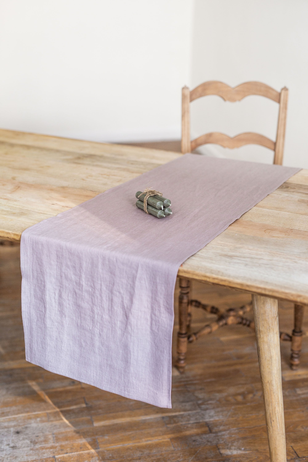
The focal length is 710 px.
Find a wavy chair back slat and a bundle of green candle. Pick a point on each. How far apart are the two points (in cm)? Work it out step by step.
Wavy chair back slat: at (234, 97), depth ≈ 260.4 cm
Bundle of green candle: at (154, 204), depth ≈ 189.1 cm
Gap across the image ≈ 51.0 cm
Depth gap = 260.4 - 189.1 = 71.3 cm
Total distance = sqrt(gap across the image^2 + depth gap^2) = sqrt(51.0^2 + 71.3^2) = 87.7 cm
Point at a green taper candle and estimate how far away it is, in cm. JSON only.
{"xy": [151, 209], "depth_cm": 189.7}
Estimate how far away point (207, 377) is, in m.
2.433
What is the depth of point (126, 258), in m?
1.689
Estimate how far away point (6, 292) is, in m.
2.983
